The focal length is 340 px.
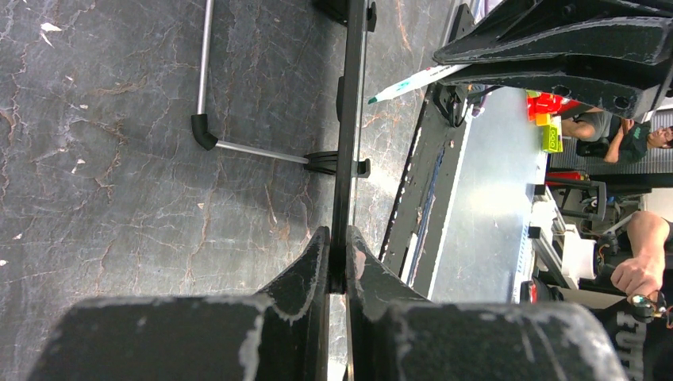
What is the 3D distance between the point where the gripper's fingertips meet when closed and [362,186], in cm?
22.5

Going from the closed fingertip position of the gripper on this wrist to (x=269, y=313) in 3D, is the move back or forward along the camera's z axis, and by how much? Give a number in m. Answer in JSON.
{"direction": "back", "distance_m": 0.109}

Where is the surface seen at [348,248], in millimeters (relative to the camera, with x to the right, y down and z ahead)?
(2, 19, 116)

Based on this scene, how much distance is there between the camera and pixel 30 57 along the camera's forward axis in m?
0.178

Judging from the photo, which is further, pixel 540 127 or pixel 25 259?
pixel 540 127

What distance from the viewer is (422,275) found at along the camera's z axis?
45.7 centimetres

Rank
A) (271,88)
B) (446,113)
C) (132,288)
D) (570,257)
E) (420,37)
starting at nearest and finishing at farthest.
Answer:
(132,288)
(271,88)
(420,37)
(446,113)
(570,257)

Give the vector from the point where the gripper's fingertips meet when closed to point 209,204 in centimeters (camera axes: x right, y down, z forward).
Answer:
(-9.4, -0.9, 9.9)

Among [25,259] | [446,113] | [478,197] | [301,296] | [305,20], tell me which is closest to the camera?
[301,296]

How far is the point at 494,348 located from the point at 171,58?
0.258m

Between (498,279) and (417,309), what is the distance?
2.340 ft

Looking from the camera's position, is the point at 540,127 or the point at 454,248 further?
the point at 540,127

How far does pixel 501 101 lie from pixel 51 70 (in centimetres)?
69.5

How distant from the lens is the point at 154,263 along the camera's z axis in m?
0.221

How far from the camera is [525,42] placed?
20.5 centimetres

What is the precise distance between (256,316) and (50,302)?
0.213 m

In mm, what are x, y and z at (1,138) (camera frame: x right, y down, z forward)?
(-171, -27, 170)

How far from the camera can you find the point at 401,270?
1.389 ft

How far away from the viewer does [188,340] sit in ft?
0.112

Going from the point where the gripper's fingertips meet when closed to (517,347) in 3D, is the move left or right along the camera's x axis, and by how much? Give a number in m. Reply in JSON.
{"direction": "right", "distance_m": 0.019}

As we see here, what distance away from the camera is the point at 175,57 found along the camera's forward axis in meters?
0.231

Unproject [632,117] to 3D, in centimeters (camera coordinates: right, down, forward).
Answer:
(16.8, -4.3, 19.7)

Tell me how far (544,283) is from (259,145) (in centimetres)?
95.4

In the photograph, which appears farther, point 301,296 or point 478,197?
point 478,197

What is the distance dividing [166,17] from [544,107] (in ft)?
2.822

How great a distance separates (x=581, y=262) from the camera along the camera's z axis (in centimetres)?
95.9

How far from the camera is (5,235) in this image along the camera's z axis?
0.562 feet
